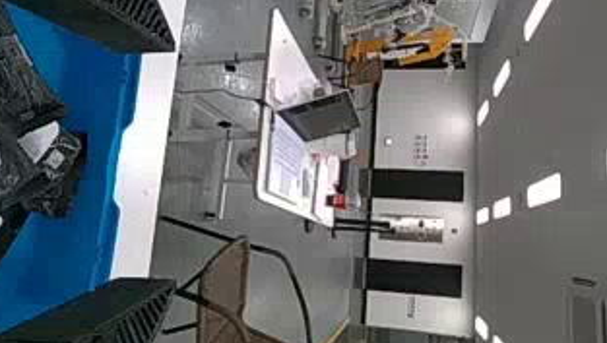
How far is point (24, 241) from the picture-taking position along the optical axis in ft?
1.34

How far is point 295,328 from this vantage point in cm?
465.7

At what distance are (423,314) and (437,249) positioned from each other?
1.44 m

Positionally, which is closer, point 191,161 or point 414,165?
point 191,161

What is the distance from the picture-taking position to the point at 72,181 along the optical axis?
41.2 centimetres

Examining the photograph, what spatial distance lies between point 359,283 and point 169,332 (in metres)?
7.42

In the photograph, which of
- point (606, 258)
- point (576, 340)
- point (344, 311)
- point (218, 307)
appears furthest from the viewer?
point (344, 311)

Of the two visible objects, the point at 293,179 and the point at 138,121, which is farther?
the point at 293,179

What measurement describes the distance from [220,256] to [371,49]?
559.4 centimetres

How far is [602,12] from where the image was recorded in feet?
11.47

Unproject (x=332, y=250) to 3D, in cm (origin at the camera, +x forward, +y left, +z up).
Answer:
(650.6, -45.7, -122.3)

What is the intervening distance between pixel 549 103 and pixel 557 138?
53.9cm

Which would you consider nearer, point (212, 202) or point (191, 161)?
point (191, 161)

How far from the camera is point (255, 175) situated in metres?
1.18

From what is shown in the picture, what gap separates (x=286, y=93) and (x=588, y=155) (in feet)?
11.59

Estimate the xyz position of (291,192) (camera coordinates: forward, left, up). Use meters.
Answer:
(1.466, 0.038, -0.073)

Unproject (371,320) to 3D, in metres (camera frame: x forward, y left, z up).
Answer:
(9.024, -1.466, -3.206)

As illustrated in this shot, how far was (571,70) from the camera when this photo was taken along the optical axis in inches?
163.49

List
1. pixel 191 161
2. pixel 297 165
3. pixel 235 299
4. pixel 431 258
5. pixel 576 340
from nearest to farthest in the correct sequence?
1. pixel 297 165
2. pixel 235 299
3. pixel 191 161
4. pixel 576 340
5. pixel 431 258

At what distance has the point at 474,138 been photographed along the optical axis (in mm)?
8248

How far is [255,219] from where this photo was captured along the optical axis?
10.851ft

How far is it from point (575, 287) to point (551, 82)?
233.6cm

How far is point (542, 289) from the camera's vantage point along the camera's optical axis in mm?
4845
